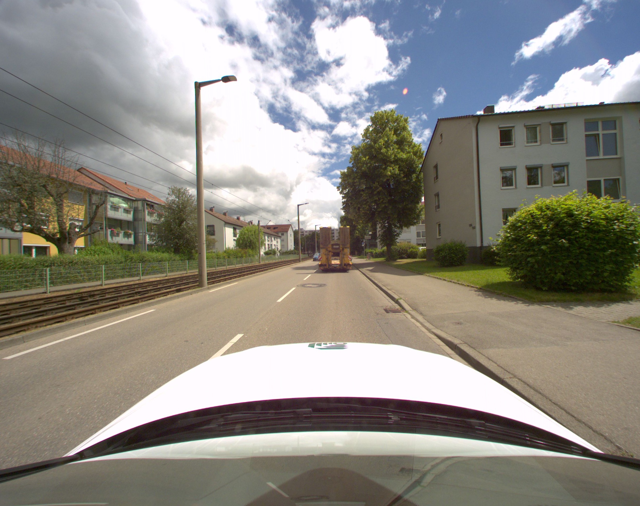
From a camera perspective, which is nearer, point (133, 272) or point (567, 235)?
point (567, 235)

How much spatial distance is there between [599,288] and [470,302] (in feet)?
11.4

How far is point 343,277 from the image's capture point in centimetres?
1449

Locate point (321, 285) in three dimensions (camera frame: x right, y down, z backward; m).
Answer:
(-0.14, 1.54, -10.89)

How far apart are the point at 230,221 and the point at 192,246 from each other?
28312 mm

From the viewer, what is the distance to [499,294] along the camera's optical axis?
677cm

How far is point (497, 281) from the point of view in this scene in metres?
8.37

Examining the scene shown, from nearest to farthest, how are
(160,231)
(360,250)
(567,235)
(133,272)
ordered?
(567,235)
(133,272)
(160,231)
(360,250)

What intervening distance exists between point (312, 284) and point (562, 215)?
883cm

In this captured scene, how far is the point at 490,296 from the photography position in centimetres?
668

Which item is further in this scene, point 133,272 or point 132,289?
point 133,272

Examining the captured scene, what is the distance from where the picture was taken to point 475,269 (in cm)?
1290

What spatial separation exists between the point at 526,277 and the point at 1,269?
21115mm

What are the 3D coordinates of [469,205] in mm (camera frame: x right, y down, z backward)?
(9712, -3032, -16026)

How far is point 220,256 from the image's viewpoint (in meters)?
31.6

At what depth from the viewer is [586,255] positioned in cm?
592

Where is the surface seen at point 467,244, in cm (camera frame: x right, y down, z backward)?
(984, -51, -1644)

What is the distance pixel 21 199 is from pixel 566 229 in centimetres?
2450

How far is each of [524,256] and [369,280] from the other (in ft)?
23.2

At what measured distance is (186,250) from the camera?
25.7 m

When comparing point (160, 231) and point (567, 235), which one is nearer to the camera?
point (567, 235)

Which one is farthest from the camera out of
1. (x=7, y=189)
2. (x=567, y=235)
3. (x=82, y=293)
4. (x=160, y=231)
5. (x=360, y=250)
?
(x=360, y=250)

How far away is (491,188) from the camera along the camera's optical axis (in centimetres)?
1510
